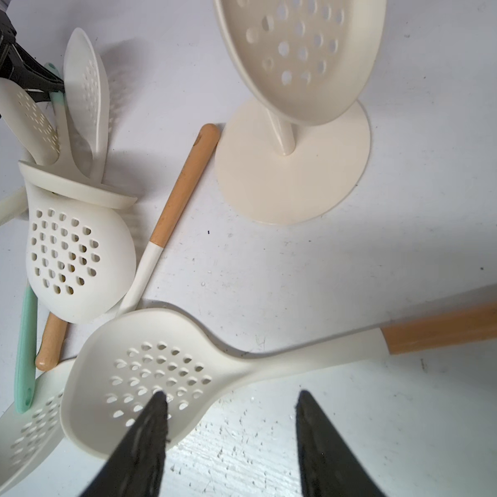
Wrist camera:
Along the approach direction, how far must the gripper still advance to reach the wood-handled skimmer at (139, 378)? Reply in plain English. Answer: 3.7 inches in the pointing direction.
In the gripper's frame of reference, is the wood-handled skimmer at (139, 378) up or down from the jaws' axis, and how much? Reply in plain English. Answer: Shift 4.0 inches down.
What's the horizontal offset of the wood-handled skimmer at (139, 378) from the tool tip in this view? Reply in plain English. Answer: 2.9 inches left or so.
